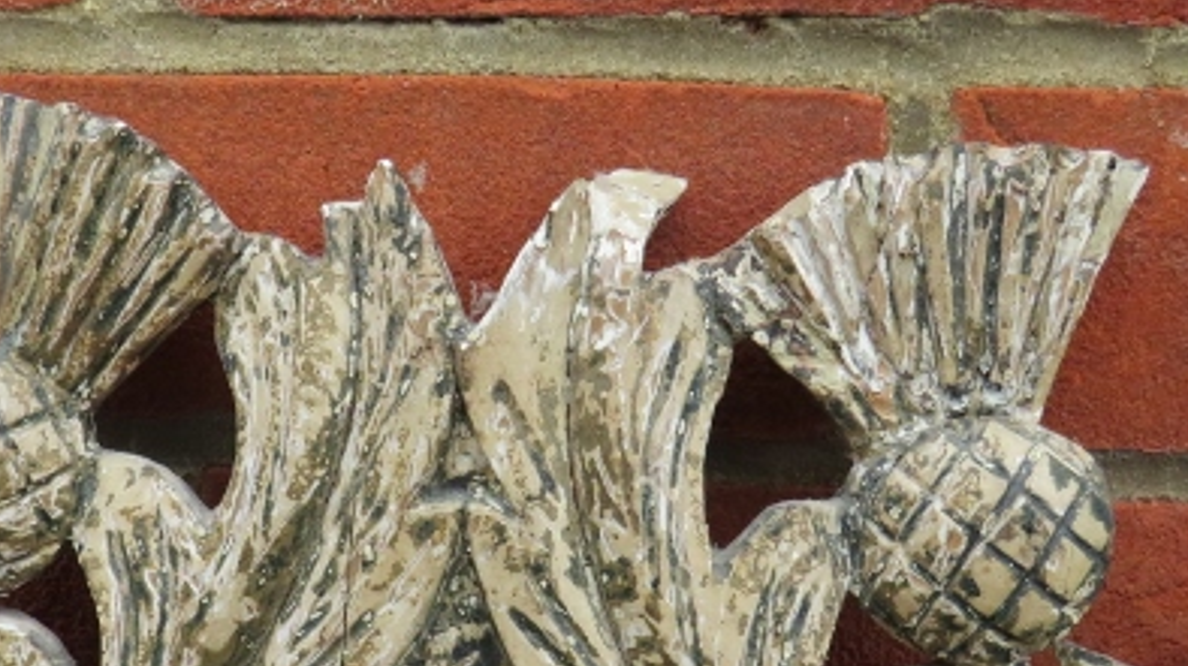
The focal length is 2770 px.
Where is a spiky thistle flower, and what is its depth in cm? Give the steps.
Pixel: (948, 381)
Edge pixels: (918, 158), (990, 664)
Size in pixels = √((990 - 918)² + (664 - 158)²) = 511 px
Actual size ≈ 8.2 cm
Distance = focal length × actual size / size in pixels = 2770 × 8.2 / 511 = 44.5 cm
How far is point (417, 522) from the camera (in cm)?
45.5
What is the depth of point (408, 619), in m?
0.458
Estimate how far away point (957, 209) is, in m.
0.442
